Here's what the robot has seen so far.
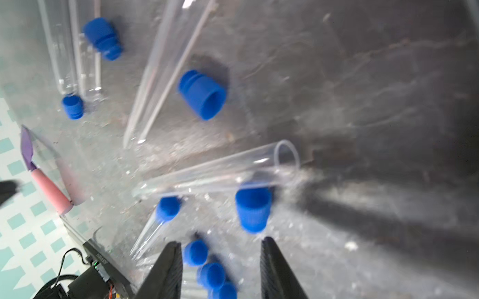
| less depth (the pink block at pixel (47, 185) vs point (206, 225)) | Point (206, 225). |
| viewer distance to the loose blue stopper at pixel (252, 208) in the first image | 10.6 cm. |
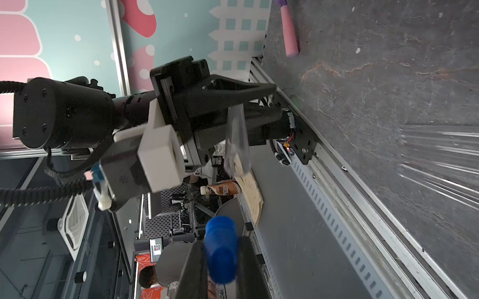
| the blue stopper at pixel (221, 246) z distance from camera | 8.8 cm. |
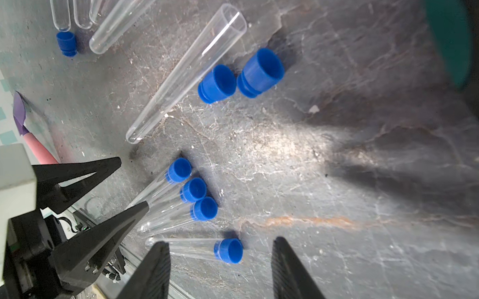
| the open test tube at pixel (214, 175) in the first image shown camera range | 13.4 cm. |
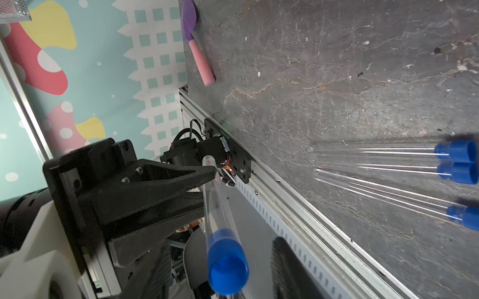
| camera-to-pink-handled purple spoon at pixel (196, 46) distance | 49.7 cm. |
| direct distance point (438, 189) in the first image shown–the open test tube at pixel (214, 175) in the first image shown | 9.4 cm. |
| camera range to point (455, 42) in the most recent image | 17.7 cm. |
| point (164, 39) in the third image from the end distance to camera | 64.6 cm. |
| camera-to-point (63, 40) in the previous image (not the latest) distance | 19.6 cm. |
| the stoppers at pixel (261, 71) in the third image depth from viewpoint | 9.6 cm. |
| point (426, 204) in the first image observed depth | 7.9 cm. |
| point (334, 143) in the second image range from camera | 42.6 cm. |
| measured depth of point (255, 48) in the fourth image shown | 36.0 cm. |
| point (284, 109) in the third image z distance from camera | 11.6 cm. |
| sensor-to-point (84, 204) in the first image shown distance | 37.9 cm. |
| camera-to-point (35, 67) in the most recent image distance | 51.4 cm. |
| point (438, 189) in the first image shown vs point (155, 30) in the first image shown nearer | Point (438, 189) in the first image shown. |
